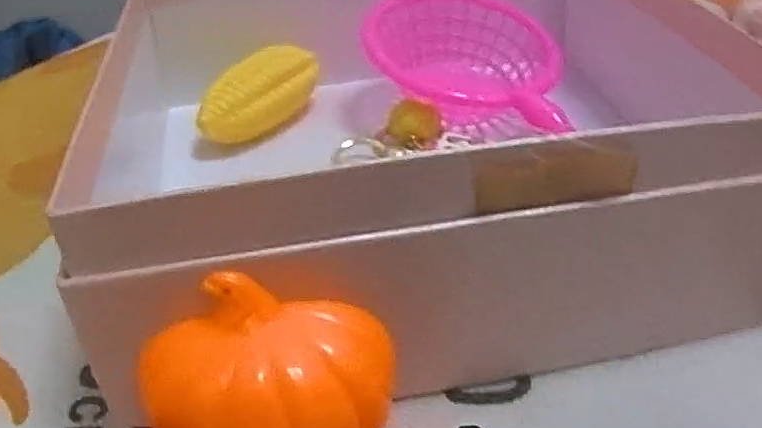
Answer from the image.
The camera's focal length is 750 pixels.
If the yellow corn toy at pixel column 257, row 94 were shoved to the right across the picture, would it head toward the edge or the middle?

The middle

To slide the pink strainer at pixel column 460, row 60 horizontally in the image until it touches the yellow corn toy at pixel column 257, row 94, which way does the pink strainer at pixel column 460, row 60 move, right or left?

Left

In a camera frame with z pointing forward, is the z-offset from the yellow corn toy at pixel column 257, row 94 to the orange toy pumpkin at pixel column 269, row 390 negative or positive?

Negative

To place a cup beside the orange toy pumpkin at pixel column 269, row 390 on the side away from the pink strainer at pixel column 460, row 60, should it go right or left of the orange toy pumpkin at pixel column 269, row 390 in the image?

Left

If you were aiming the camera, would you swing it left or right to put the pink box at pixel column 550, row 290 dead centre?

Right

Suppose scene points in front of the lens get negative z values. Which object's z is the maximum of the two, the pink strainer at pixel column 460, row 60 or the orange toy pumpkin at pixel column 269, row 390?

The orange toy pumpkin

